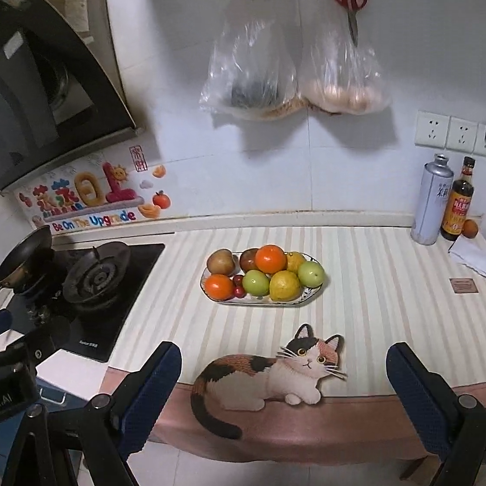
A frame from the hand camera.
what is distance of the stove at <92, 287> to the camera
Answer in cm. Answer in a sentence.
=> The stove at <92, 287> is at a depth of 63.3 centimeters.
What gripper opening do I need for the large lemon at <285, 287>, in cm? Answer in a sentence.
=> The estimated width of the large lemon at <285, 287> is 6.2 centimeters.
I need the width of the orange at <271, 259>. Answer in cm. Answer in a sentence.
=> The real width of the orange at <271, 259> is roughly 6.5 centimeters.
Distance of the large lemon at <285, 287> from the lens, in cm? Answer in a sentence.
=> The large lemon at <285, 287> sits 53.5 centimeters from the camera.
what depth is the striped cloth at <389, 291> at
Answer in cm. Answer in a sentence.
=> The range from the camera to the striped cloth at <389, 291> is 57.2 centimeters.
